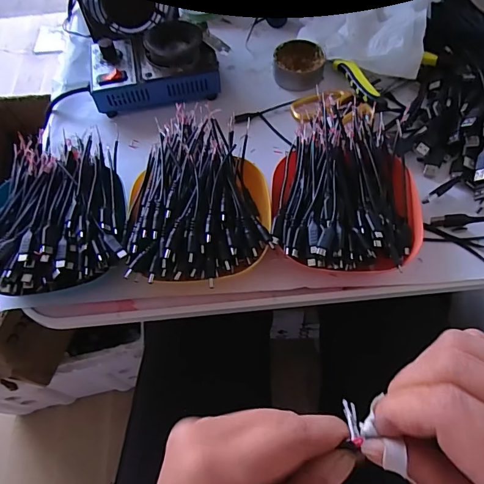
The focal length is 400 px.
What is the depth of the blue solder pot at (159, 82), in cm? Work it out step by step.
Edges: (89, 84), (217, 61)
Physical span ≈ 15.7 cm
Span in pixels = sqrt((217 - 89)^2 + (84 - 61)^2) = 130 px
Distance = focal length * physical span / span in pixels = 400 * 15.7 / 130 = 48.3 cm
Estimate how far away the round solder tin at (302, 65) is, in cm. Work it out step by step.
Edges: (272, 64), (325, 64)
Physical span ≈ 6.6 cm
Span in pixels = 325 - 272 = 53 px
Distance = focal length * physical span / span in pixels = 400 * 6.6 / 53 = 49.8 cm
